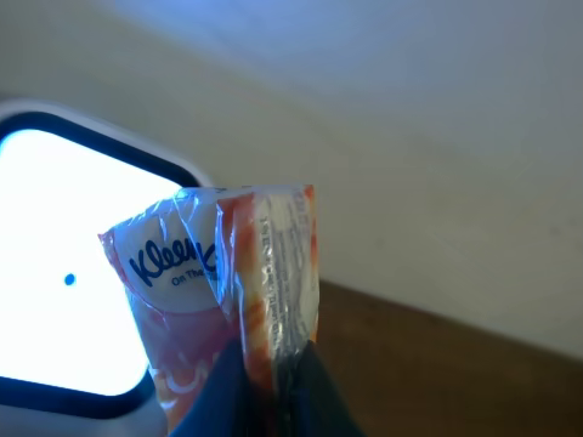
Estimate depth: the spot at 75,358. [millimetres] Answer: 165 millimeters
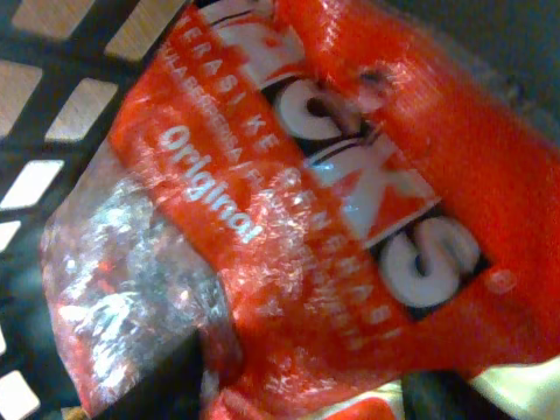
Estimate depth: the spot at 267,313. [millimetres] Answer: 78 millimeters
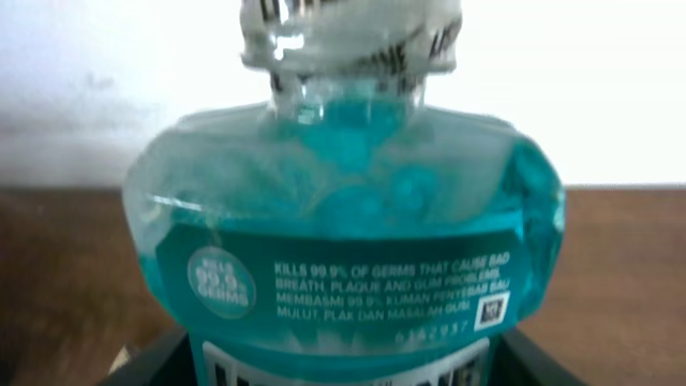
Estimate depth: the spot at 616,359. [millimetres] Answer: 241 millimeters
